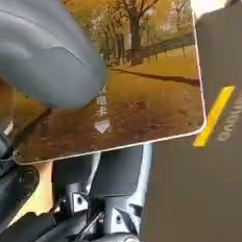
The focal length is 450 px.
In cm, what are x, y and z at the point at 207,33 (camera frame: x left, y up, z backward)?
(-9.9, 10.0, -53.7)

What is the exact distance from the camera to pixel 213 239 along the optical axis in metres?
0.33

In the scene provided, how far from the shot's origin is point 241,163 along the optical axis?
36.8cm

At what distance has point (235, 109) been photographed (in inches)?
16.35

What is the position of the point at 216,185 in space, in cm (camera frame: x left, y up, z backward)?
(-7.7, -5.3, -36.8)

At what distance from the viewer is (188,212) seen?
368mm

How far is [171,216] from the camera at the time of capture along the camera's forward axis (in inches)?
14.79

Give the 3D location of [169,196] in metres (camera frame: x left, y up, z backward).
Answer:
(-0.042, -0.067, -0.396)

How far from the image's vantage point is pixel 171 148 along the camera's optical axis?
0.44m

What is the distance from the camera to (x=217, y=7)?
614 millimetres

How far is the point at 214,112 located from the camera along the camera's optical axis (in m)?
0.43

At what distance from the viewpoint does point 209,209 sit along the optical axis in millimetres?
356
